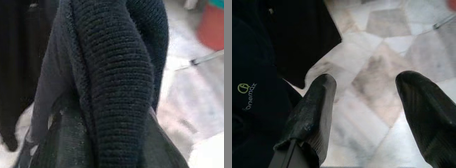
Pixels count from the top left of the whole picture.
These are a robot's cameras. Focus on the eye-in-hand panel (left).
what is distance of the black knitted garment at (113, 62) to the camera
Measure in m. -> Looks like 0.059 meters.
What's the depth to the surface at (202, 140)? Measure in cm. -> It's roughly 90.1 centimeters from the lens.
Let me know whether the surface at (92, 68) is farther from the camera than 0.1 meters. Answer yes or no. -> No.
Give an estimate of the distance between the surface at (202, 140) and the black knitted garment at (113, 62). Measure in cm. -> Roughly 92.0 centimeters in a straight line.
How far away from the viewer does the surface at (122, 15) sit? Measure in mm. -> It's 63 millimeters away.
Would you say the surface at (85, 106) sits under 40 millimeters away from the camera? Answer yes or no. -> No.
